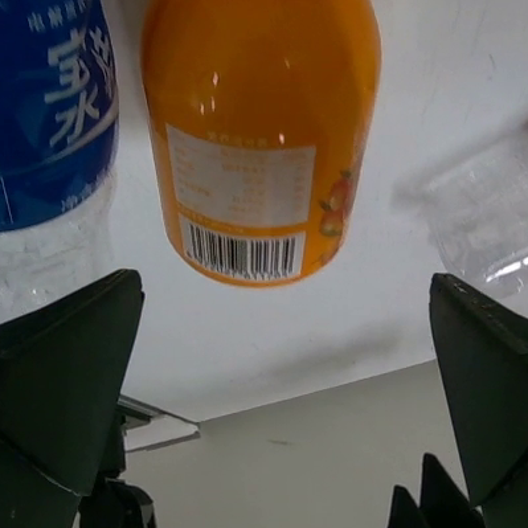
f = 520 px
When the orange bottle located at [262, 46] and the labelled bottle located at [3, 88] are slid together sideways, which edge of the orange bottle located at [262, 46] makes contact, left or right?
[A] right
[B] left
=> B
When swapping the orange bottle located at [262, 46] and the labelled bottle located at [3, 88], which object travels toward the right of the frame: the orange bottle located at [262, 46] or the labelled bottle located at [3, 88]?
[A] the orange bottle
[B] the labelled bottle
=> B
